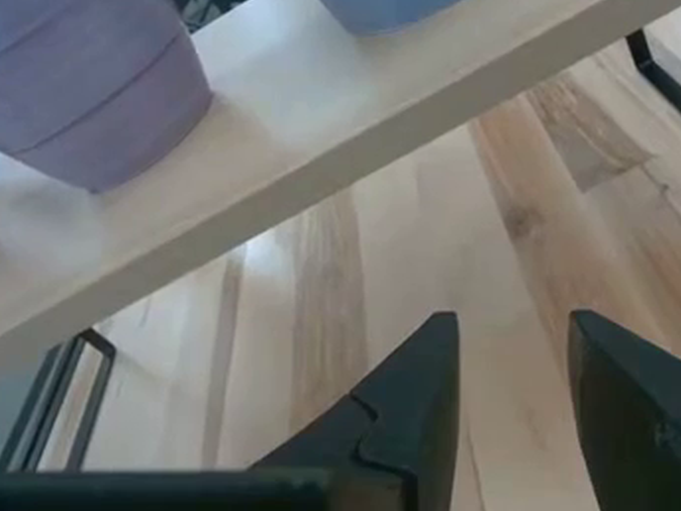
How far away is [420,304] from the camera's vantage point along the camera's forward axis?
0.33m

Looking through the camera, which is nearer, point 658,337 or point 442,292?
point 658,337

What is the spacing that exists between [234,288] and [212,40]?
183 mm

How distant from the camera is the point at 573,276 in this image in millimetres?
282

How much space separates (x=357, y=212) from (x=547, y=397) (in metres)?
0.20

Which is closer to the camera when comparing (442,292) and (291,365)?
(442,292)

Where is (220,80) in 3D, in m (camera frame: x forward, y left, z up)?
(0.257, 0.045, 0.068)

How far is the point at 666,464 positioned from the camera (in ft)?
0.21

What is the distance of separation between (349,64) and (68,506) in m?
0.18

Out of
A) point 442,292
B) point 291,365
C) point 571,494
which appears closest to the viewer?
point 571,494

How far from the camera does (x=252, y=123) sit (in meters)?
0.21

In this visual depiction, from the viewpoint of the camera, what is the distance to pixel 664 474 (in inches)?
2.54

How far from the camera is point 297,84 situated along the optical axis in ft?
0.69

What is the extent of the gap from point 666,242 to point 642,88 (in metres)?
0.12

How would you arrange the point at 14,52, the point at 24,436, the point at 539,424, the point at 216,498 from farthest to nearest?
the point at 24,436 → the point at 539,424 → the point at 14,52 → the point at 216,498

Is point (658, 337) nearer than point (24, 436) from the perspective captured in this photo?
Yes

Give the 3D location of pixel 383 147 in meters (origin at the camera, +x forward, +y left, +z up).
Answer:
(0.169, -0.012, 0.028)

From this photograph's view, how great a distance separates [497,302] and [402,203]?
0.12 metres

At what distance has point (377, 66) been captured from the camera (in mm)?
188

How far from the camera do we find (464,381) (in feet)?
0.92

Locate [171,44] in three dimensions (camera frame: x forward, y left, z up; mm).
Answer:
(223, 55, 71)

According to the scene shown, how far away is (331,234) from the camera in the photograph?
42.1cm

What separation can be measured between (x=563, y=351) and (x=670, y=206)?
87mm
